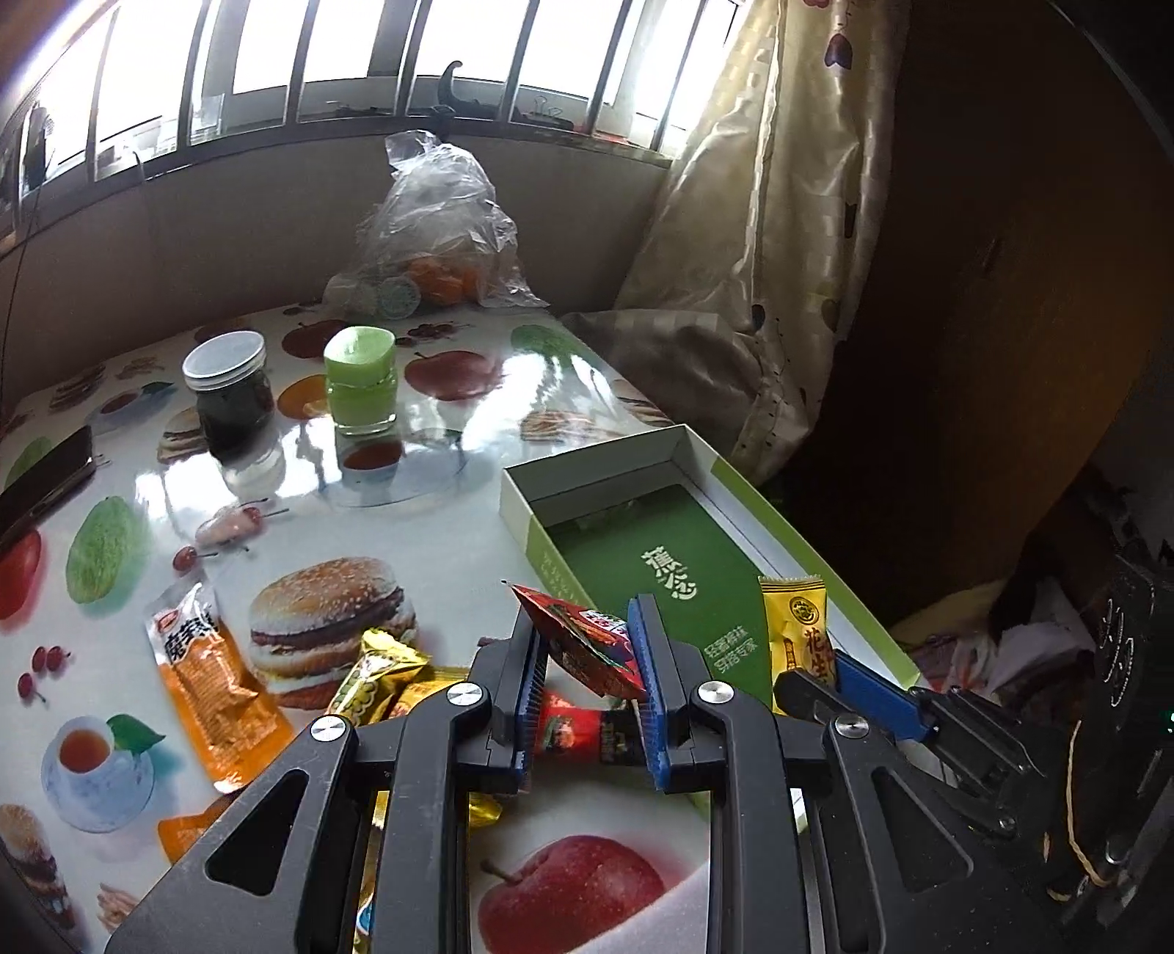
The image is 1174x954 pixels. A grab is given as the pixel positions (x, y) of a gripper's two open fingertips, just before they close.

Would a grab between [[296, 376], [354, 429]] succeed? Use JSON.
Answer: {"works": false, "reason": "slips"}

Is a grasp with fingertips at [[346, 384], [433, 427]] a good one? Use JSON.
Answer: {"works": false, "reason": "finger_hits_object"}

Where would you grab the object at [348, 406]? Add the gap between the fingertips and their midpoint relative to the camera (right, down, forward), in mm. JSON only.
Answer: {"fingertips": [[313, 387], [411, 374]], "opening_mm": 73, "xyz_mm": [-156, -79, 284]}

